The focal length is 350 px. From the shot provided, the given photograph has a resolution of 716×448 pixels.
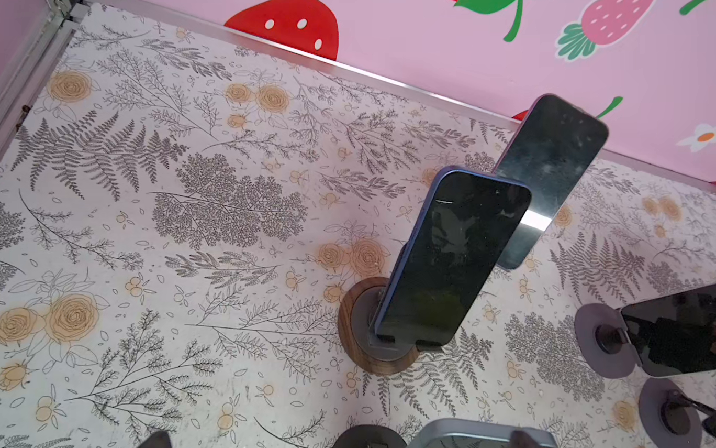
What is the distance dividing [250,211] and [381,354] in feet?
0.642

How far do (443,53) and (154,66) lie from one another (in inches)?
14.45

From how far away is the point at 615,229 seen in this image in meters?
0.517

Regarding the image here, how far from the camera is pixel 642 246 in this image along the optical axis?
0.518 m

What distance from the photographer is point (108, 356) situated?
11.24 inches

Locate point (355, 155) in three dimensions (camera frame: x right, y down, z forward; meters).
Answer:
(-0.005, -0.077, 0.443)

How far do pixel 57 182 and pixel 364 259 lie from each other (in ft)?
1.029

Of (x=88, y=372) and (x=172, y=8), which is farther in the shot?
(x=172, y=8)

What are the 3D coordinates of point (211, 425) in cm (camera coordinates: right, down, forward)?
(-12.6, 16.2, 28.6)

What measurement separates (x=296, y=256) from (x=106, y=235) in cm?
18.1

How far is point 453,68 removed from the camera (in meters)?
0.518

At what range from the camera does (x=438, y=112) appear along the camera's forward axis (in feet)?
1.691

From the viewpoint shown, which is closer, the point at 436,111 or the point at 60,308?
the point at 60,308

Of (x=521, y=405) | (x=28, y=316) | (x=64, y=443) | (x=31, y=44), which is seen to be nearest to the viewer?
(x=64, y=443)

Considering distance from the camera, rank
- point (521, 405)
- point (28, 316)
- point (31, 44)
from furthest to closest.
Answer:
1. point (31, 44)
2. point (521, 405)
3. point (28, 316)

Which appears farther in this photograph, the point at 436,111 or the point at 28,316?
the point at 436,111

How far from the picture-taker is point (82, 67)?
1.274 ft

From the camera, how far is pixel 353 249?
390 millimetres

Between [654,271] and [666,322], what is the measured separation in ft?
0.595

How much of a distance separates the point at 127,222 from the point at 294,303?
179 mm

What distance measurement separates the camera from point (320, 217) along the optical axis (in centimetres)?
39.5

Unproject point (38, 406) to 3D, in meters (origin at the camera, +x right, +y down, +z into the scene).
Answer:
(-0.254, 0.135, 0.259)

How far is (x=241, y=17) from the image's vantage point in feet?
1.579
